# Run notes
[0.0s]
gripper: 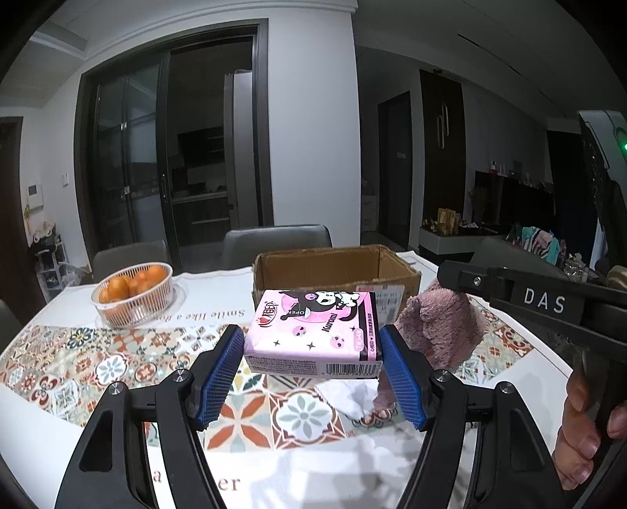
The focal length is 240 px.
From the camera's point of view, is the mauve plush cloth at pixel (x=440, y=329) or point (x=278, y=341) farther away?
The mauve plush cloth at pixel (x=440, y=329).
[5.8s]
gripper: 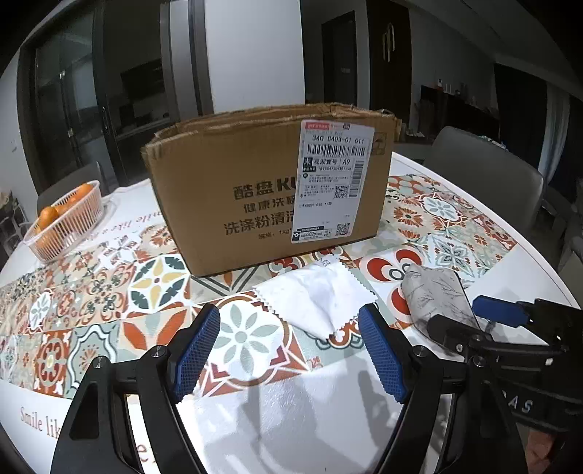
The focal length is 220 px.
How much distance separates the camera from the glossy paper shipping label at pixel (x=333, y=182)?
20.7 centimetres.
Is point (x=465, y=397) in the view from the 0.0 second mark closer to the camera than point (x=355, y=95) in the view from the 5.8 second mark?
Yes.
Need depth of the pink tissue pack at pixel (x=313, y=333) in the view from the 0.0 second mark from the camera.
12.1 centimetres.
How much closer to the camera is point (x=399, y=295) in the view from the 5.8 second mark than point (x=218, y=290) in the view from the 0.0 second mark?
42.1 centimetres.
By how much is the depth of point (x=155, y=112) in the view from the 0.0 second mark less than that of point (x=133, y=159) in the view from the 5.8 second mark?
138.8 centimetres.
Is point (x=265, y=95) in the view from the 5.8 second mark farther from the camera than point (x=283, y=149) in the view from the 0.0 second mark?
No.
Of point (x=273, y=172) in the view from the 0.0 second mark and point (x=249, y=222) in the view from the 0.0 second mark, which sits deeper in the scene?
Point (x=249, y=222) in the view from the 0.0 second mark.
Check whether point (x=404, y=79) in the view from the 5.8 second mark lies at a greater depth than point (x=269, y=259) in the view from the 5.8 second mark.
Yes.
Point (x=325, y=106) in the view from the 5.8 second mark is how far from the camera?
28.5 centimetres.
